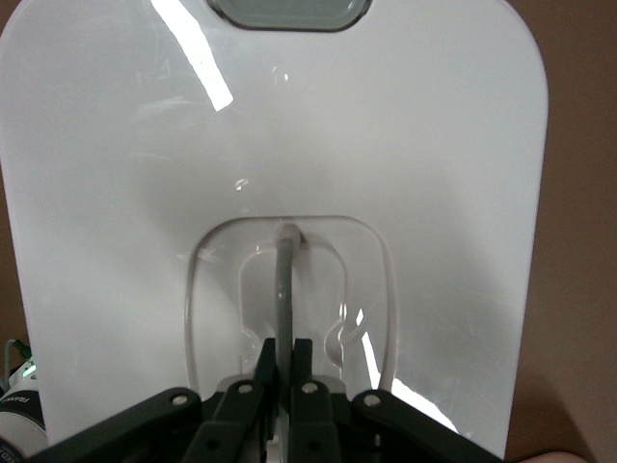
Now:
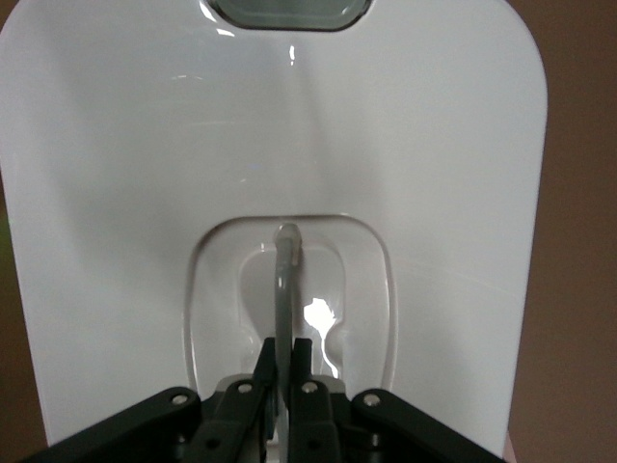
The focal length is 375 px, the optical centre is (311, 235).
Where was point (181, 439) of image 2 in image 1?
on the gripper
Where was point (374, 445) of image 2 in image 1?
on the gripper
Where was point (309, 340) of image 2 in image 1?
moved
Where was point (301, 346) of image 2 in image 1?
on the gripper
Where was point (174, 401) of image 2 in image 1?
on the gripper
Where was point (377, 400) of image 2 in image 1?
on the gripper
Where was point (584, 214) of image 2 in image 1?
out of view
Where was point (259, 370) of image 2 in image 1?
on the gripper
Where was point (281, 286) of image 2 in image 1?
moved
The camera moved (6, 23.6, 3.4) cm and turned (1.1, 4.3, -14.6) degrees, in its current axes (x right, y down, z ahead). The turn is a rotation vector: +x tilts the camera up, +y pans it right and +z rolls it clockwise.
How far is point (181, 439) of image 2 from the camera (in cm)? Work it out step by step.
Match in image 1: it moves with the camera, so can't triangulate
Depth by eye ≈ 10.8 cm
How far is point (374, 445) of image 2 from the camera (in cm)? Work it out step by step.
Match in image 1: it moves with the camera, so can't triangulate
Depth by eye ≈ 10.7 cm
